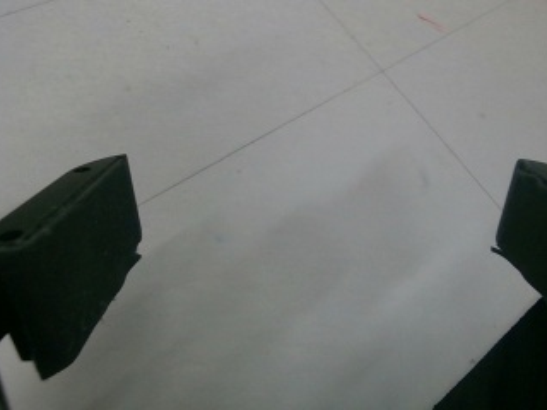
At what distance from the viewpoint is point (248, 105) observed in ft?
0.48

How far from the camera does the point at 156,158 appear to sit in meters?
0.13

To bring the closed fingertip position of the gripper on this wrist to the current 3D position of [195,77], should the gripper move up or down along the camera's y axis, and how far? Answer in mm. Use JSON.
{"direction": "up", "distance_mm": 45}

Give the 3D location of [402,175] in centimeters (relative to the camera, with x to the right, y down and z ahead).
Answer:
(5.1, -1.2, 14.3)

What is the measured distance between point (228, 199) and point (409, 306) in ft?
0.24

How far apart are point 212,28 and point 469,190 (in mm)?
124

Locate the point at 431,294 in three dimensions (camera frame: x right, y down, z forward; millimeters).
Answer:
(56, 32, 127)

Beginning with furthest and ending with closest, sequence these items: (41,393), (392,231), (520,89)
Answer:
(520,89), (392,231), (41,393)

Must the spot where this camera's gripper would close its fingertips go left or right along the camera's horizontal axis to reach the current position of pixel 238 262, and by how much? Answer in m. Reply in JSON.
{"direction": "left", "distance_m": 0.023}

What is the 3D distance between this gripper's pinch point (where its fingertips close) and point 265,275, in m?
0.04

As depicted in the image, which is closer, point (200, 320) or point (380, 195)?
point (200, 320)

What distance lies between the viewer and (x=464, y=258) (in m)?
0.13

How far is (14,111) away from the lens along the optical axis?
13.4 centimetres

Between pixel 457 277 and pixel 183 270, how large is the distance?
96 mm

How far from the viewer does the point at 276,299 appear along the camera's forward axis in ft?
0.40

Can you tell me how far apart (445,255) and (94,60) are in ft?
0.49

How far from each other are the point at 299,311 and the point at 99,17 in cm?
13.8

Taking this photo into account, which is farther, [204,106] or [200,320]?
[204,106]

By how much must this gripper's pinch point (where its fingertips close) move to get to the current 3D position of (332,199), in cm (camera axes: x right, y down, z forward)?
(1.0, 0.2, 2.9)

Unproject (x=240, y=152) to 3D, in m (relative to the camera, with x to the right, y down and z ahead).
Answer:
(-0.012, -0.019, 0.139)

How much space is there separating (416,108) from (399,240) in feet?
0.20

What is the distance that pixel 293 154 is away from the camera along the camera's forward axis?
140 mm

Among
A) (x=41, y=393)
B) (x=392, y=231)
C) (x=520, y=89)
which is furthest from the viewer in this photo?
(x=520, y=89)

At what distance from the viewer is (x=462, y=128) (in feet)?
0.50

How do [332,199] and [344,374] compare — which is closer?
[344,374]

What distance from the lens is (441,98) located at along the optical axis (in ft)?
0.52

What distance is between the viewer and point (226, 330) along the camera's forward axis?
0.12 m
